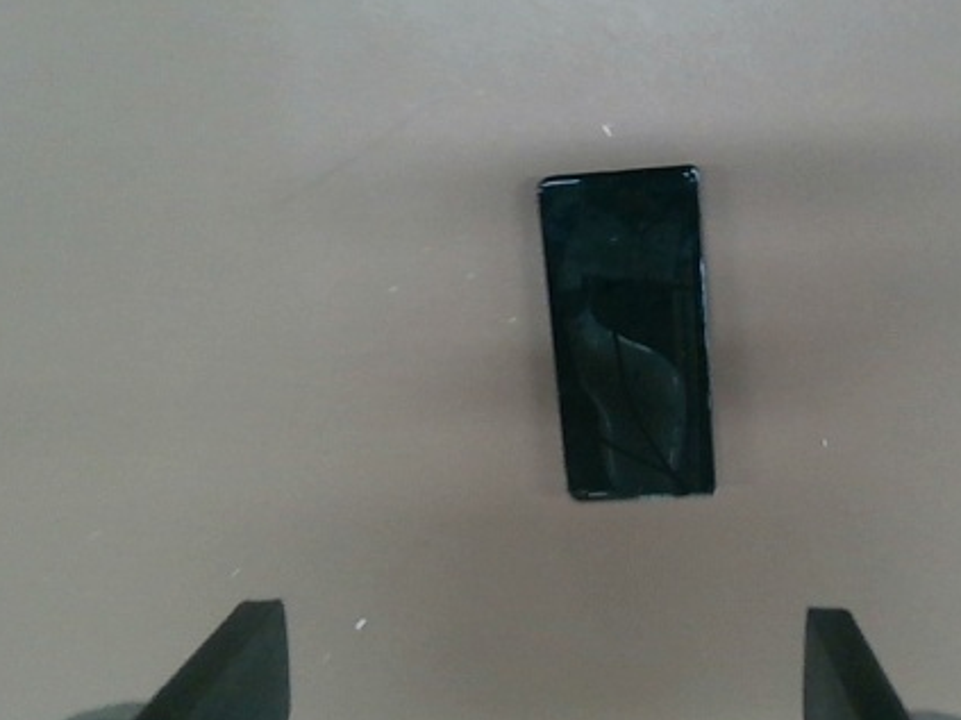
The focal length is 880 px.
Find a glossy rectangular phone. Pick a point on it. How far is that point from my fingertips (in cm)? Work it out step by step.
Where the fingertips would meet: pixel (554, 627), depth ~ 16.4 cm
Glossy rectangular phone: pixel (628, 335), depth ~ 40.6 cm
Forward = object depth - fingertip depth = 40.6 - 16.4 = 24.2 cm
Right of the fingertips ~ 1.8 cm
Down from the fingertips ~ -4.7 cm
Distance = sqrt(forward**2 + right**2 + down**2) = sqrt(24.2**2 + 1.8**2 + (-4.7)**2) = 24.7 cm
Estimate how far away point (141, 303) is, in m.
0.416
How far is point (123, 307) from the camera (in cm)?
41.6
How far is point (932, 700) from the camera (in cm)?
46.4
